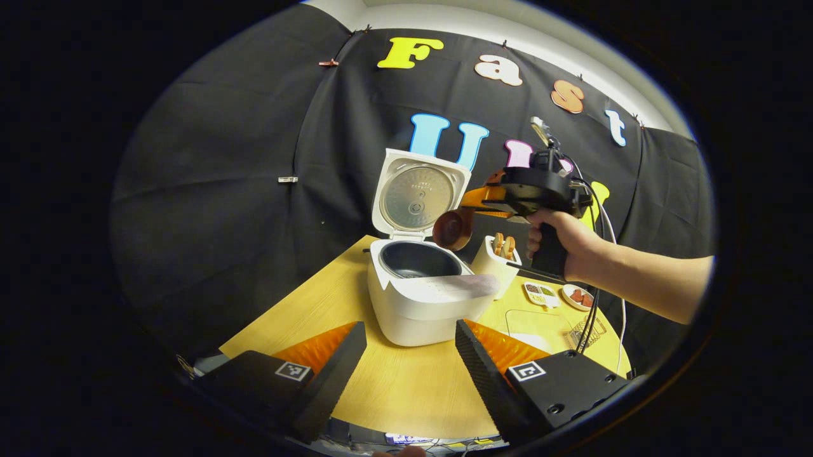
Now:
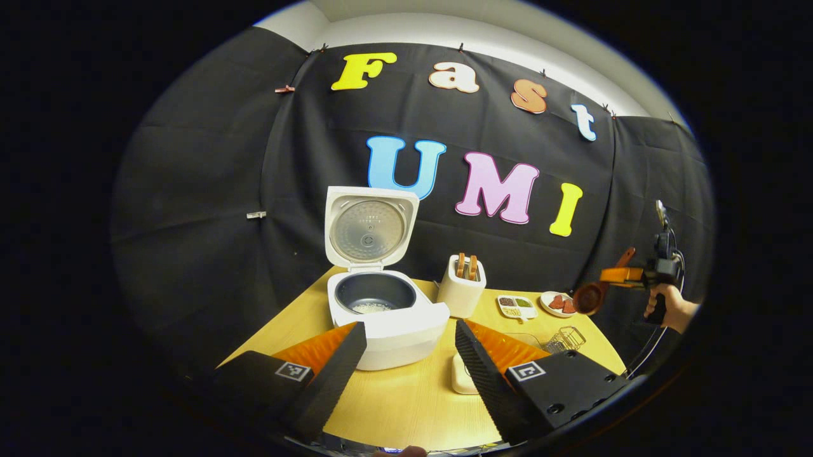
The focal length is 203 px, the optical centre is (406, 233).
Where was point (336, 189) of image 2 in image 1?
[394, 151]
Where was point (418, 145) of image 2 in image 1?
[462, 126]
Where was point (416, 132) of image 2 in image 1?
[460, 115]
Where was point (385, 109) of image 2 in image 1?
[431, 90]
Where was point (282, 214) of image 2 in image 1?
[314, 182]
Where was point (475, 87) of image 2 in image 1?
[518, 81]
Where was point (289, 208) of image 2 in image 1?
[322, 176]
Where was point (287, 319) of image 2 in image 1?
[315, 286]
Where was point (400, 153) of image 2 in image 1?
[444, 132]
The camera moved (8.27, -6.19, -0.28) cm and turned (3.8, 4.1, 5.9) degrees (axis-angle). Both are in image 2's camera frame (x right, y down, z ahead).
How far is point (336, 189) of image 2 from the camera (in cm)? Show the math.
Match in image 1: (394, 151)
Lens distortion: too large to triangulate
Depth ≈ 43.6 cm
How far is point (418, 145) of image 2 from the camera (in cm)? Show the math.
Match in image 1: (462, 126)
Lens distortion: too large to triangulate
Depth ≈ 77.4 cm
